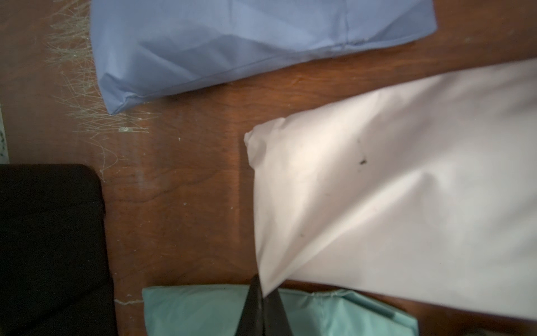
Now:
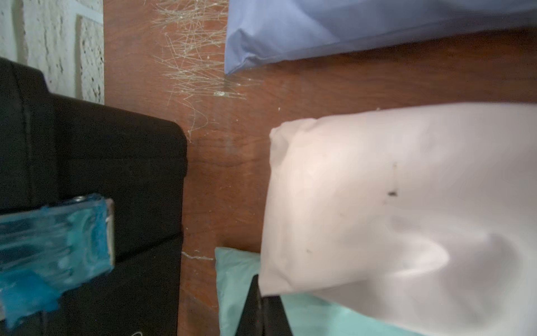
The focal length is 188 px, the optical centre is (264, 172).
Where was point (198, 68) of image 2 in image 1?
[99, 105]
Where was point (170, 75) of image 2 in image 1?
[73, 115]
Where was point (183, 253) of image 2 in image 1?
[116, 300]
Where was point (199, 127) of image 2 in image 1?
[110, 165]
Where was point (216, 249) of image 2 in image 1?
[143, 291]
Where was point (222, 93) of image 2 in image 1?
[126, 129]
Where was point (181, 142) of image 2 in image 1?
[89, 184]
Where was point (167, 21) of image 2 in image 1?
[61, 59]
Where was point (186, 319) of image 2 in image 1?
out of view
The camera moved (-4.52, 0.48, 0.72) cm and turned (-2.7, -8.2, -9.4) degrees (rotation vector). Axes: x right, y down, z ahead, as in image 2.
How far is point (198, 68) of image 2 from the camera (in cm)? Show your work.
Match in image 1: (99, 105)
Lens distortion: small, but non-square pixels can throw off triangulation
Depth ~ 16.5 cm
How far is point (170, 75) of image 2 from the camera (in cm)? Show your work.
Match in image 1: (73, 115)
Lens distortion: small, but non-square pixels can throw off triangulation
Depth ~ 18.3 cm
